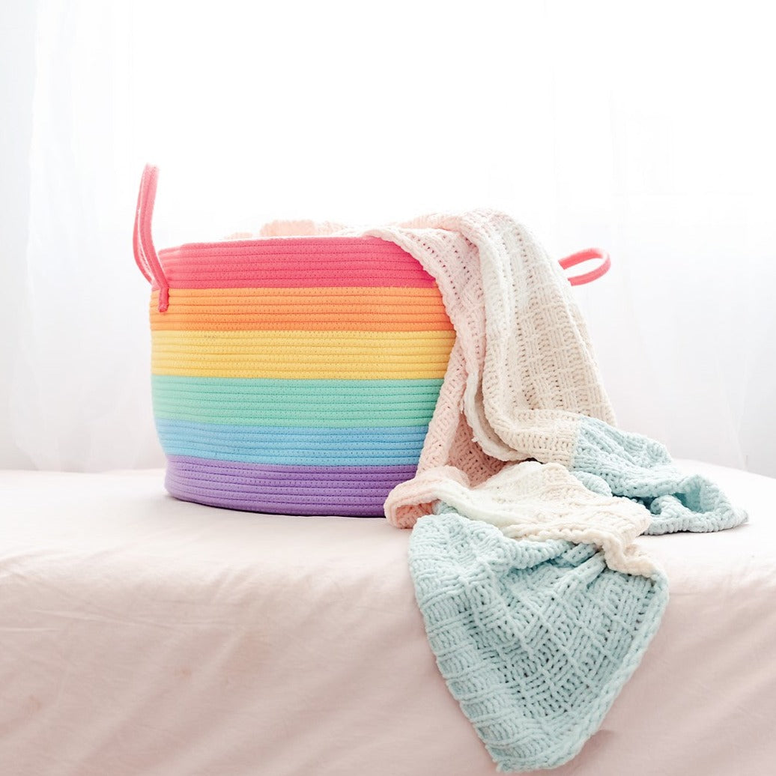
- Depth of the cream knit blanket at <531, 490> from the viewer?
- 5.5 feet
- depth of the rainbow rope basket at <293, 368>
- 5.7 feet
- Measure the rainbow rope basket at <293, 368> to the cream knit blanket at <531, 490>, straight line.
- 1.0 feet
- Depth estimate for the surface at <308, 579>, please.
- 4.9 feet
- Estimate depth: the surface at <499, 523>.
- 5.2 feet
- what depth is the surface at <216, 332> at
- 5.9 feet
